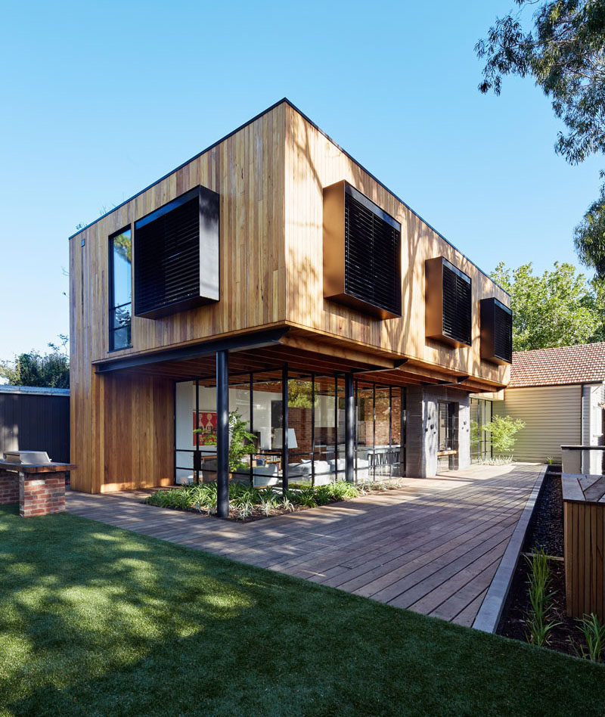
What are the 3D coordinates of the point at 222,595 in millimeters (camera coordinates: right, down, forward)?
(-679, 2019, 3961)

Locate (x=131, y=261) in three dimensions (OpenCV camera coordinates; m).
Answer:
(-3.35, -1.91, 9.13)

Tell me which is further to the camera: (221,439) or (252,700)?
(221,439)

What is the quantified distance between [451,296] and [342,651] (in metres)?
9.41

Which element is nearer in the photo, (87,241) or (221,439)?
(221,439)

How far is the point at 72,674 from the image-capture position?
2730 millimetres

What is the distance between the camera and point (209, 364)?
9.25 meters

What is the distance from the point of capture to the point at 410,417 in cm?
1365

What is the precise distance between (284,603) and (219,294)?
15.5ft

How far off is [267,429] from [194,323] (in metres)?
2.81

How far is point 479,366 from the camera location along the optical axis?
13.7 metres

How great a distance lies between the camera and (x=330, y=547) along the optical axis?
5680 millimetres

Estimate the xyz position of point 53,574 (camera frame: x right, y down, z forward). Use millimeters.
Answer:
(-2367, 2051, 4418)

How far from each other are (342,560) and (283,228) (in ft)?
14.0

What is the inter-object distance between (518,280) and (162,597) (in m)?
34.0

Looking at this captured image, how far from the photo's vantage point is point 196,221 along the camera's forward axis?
23.9ft

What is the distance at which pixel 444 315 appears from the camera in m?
10.6

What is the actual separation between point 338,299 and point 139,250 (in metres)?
3.87

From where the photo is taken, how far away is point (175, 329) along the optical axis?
8055 millimetres

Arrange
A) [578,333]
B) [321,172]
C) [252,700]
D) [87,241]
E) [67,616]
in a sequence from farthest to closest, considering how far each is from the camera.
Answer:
[578,333] → [87,241] → [321,172] → [67,616] → [252,700]

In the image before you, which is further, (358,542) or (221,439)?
(221,439)

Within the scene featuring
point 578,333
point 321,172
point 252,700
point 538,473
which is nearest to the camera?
point 252,700

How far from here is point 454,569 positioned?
4.80m
